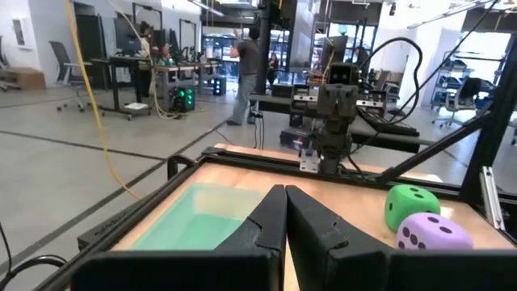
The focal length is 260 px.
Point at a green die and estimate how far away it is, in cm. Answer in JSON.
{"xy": [409, 200], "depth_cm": 49.0}
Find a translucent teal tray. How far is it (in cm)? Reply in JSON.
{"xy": [207, 213], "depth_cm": 52.0}
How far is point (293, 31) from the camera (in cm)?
121.6
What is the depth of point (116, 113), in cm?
426.7
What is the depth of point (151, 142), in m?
3.182
